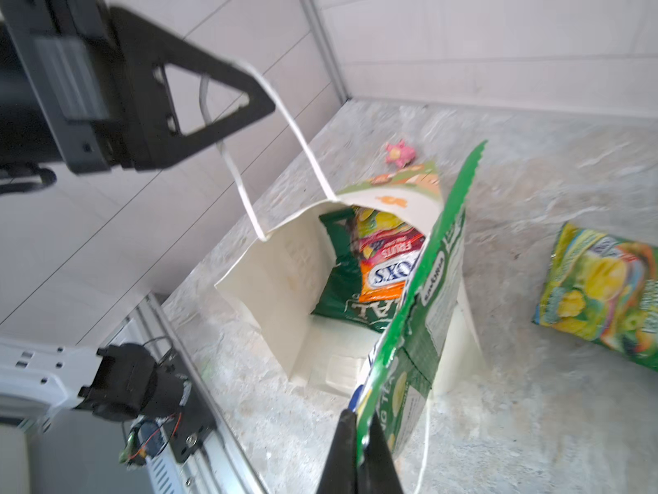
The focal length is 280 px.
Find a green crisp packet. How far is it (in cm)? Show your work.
Location: (649, 301)
Opposite edges: (626, 355), (657, 247)
Apparent span = √((657 - 626)² + (355 - 247)²) = 112 px
Physical span ≈ 11.8 cm
Distance = focal length × physical span / apparent span = 280 × 11.8 / 112 = 29.5 cm
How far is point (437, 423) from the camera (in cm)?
32.6
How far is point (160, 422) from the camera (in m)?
0.463
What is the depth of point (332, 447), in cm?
7.4
